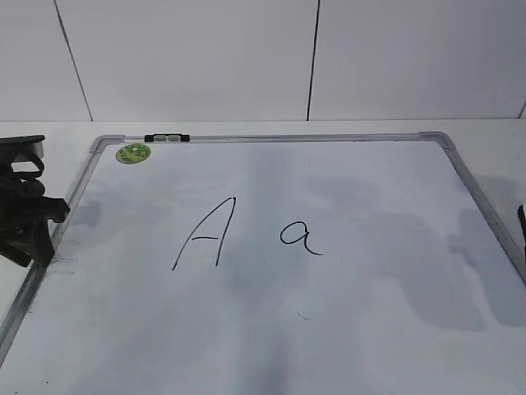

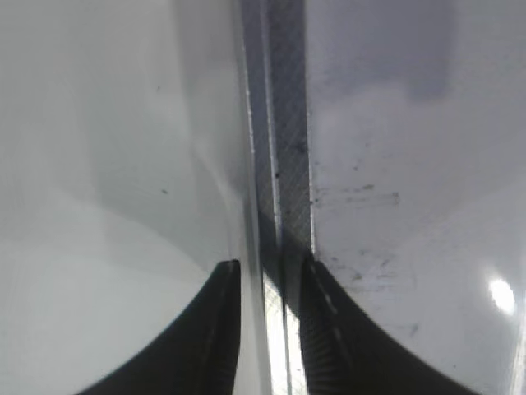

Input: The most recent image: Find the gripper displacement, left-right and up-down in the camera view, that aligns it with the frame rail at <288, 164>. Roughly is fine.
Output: Right: 0 cm / up: 4 cm
